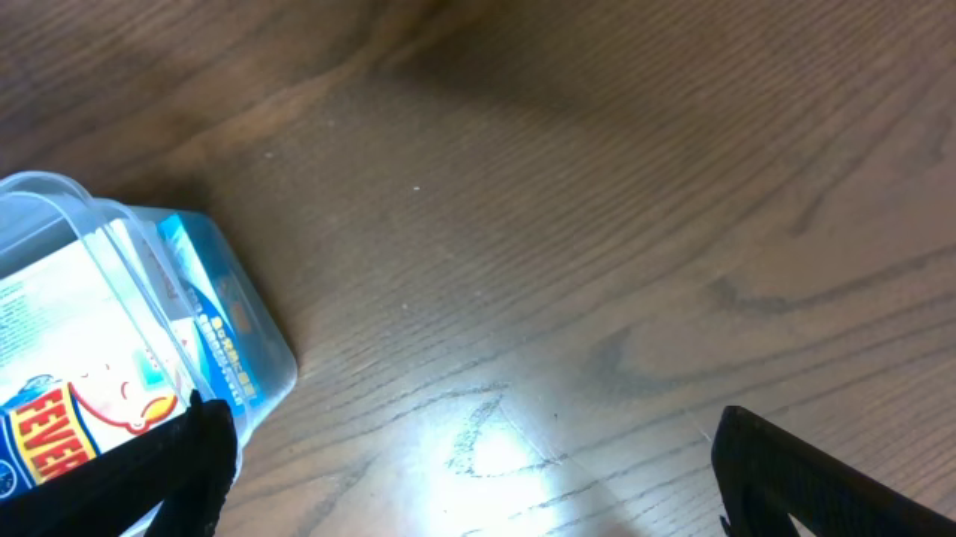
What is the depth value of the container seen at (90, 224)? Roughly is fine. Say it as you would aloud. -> Seventeen centimetres.
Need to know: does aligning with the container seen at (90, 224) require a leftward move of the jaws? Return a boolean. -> True
